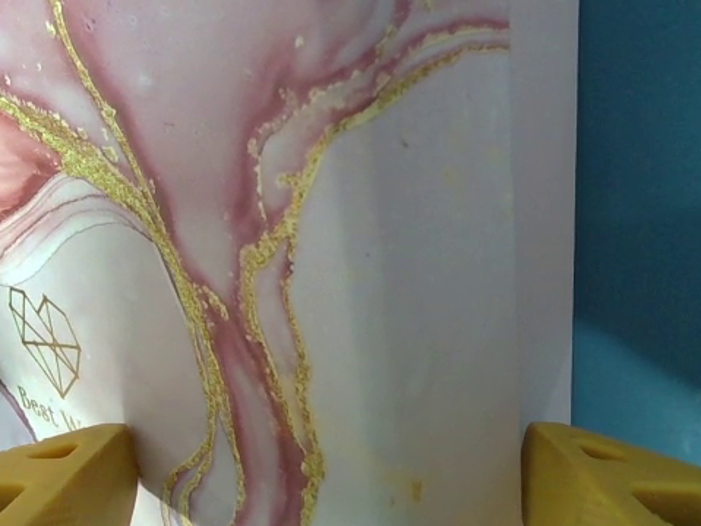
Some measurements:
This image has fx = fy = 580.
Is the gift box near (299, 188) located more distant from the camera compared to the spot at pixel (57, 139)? no
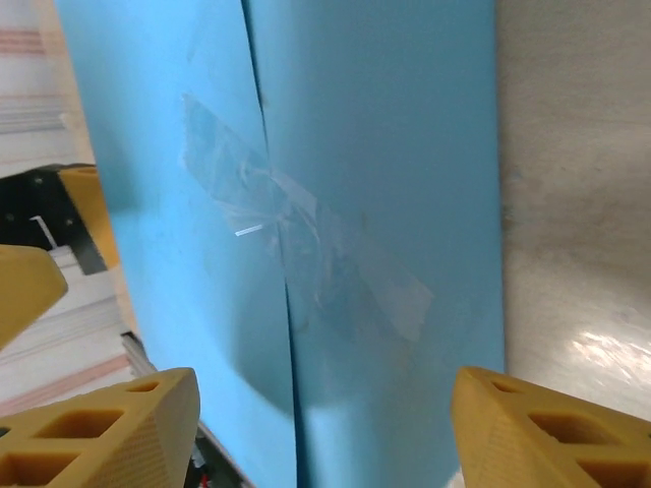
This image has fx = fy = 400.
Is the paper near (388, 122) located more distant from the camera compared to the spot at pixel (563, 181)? no
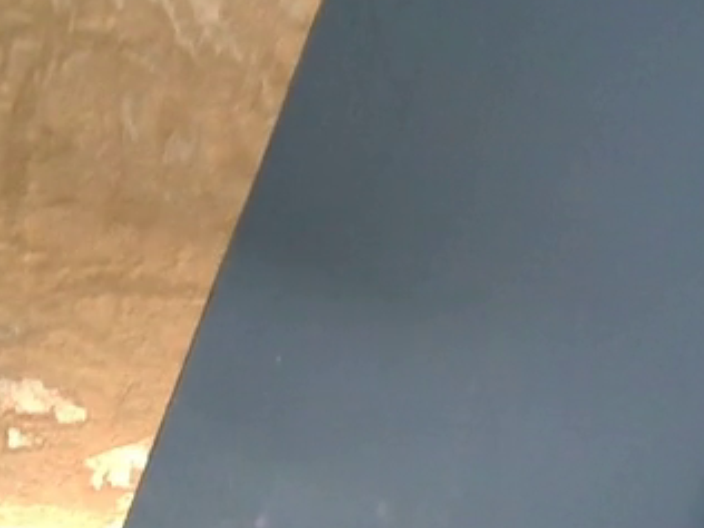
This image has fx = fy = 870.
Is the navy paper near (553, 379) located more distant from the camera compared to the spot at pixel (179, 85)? yes
